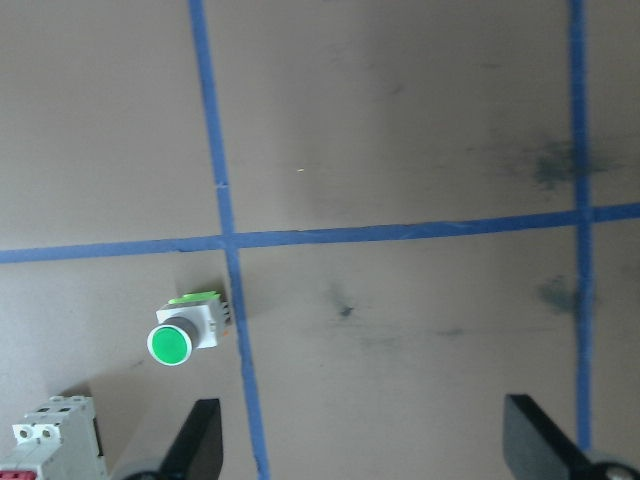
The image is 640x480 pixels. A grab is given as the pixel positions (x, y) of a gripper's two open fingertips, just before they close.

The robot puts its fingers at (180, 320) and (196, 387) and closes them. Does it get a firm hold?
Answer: No

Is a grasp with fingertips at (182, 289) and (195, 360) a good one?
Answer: Yes

